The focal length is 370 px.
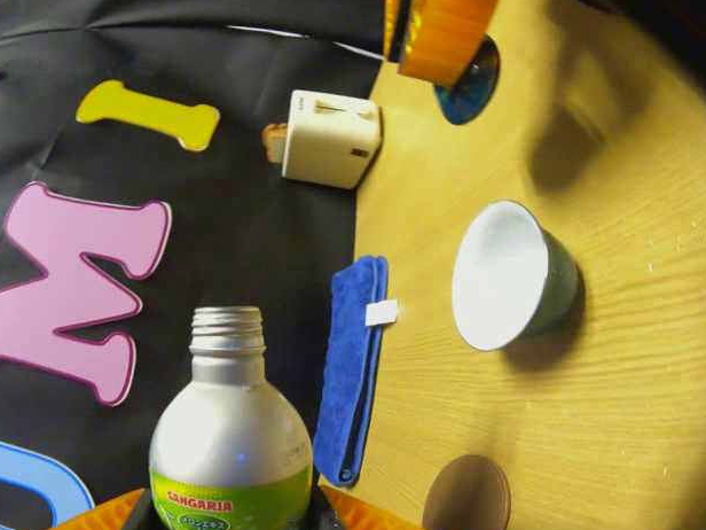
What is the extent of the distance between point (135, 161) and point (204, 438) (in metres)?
0.637

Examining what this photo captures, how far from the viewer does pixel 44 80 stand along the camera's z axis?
18.21 inches

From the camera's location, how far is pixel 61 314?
371mm

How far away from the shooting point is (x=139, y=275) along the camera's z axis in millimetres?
460

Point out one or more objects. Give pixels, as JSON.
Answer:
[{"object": "lid", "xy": [469, 86]}, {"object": "table", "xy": [656, 361]}, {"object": "round brown coaster", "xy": [465, 504]}, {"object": "teacup", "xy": [511, 273]}]

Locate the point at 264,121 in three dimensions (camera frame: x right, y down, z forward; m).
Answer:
(-0.163, -0.355, 0.720)

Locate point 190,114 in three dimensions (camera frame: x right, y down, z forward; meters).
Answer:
(-0.293, -0.361, 0.636)

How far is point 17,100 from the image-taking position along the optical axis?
0.436 meters

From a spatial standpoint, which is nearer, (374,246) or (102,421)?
(102,421)

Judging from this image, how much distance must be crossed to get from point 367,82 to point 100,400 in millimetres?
913

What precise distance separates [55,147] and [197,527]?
73.8cm

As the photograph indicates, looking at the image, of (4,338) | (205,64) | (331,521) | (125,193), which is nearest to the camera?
(331,521)

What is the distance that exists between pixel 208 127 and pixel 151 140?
112 mm

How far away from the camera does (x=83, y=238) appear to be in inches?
17.44

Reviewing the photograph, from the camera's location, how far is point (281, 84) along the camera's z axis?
723 millimetres

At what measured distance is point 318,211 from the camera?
68.2 cm

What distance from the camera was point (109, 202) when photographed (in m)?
0.496

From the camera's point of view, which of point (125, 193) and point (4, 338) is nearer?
point (4, 338)
